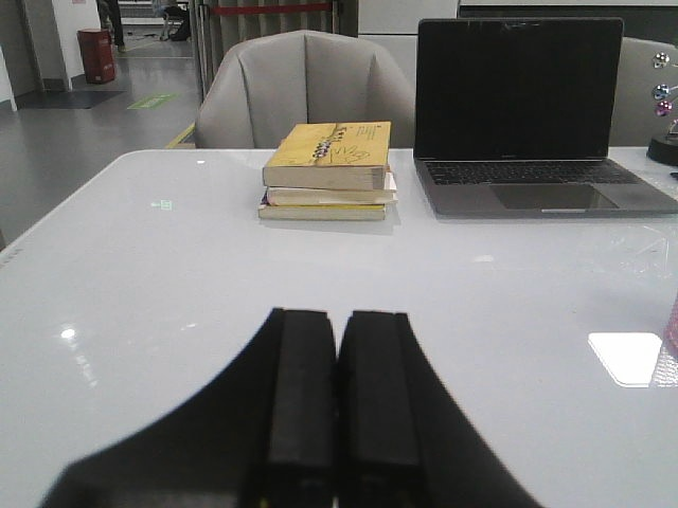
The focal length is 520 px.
How far do you reckon the surface at (564, 100) is from the surface at (356, 458) (cm)? Answer in JSON.
Answer: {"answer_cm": 82.3}
Tell me if the surface at (477, 42) is nearer to the camera than 200 cm. Answer in JSON.
Answer: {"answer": true}
How much is the distance from the surface at (467, 78) to the surface at (352, 324) (cm)? Answer in JSON.
Answer: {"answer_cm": 74.0}
The surface at (356, 458) — depth (cm)? Answer in JSON.
Answer: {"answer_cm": 7.1}
How far into the scene is the surface at (352, 324), counting from the camera (cm)? Answer in JSON.
Answer: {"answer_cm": 10.7}
How far does the surface at (537, 355) lie from the point of view of this shot (cm)? Answer in JSON.
Answer: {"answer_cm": 39.5}
